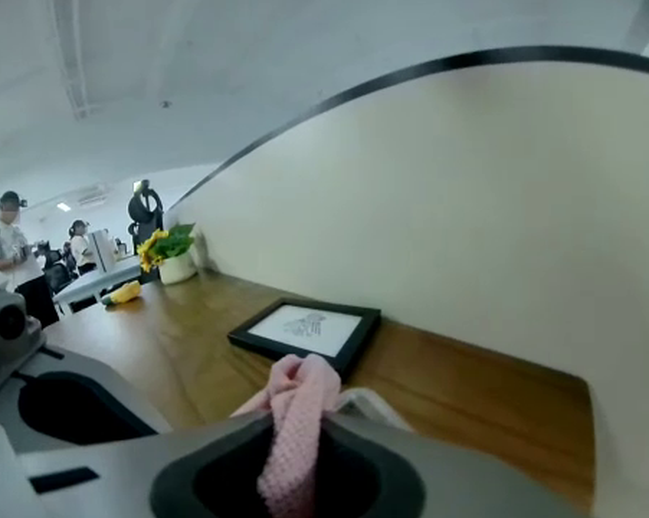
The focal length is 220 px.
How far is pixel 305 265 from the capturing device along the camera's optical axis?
0.340m

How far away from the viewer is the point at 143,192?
82.5cm

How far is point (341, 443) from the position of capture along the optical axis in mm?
60

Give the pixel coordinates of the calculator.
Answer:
(371,406)

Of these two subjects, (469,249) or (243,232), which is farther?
(243,232)

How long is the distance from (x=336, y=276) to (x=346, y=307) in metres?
0.047

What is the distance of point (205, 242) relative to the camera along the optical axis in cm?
63.6

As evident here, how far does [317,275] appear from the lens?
1.076 ft

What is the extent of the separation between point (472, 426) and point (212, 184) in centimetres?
63.4

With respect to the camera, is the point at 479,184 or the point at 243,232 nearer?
the point at 479,184

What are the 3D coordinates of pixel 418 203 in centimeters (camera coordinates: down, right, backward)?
(-5.5, 9.1, -21.0)

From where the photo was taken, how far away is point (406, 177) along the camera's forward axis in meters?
0.212

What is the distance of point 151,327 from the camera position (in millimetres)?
303

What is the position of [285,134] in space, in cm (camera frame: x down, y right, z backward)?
(-18.5, -5.2, -30.5)

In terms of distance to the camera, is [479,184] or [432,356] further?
[432,356]

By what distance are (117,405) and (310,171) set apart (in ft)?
1.007

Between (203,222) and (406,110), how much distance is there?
603mm

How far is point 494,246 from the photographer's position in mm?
171
